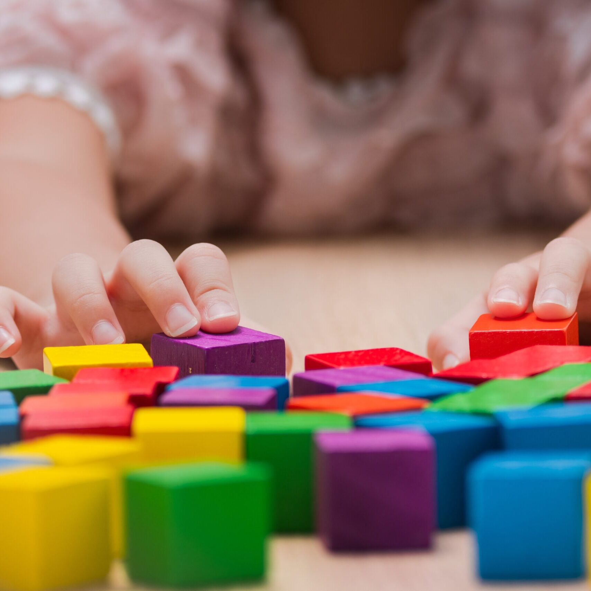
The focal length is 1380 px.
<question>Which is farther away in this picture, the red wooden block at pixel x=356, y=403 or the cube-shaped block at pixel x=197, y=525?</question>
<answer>The red wooden block</answer>
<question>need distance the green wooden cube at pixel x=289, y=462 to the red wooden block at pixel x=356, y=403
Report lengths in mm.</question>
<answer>30 mm</answer>
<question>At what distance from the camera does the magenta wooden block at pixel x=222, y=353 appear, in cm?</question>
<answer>38.2 cm</answer>
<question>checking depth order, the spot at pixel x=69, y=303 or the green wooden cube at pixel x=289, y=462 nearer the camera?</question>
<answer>The green wooden cube at pixel x=289, y=462</answer>
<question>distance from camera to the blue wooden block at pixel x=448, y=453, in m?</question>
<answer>0.305 m</answer>
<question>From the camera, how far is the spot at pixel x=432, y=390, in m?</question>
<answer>0.342 m</answer>
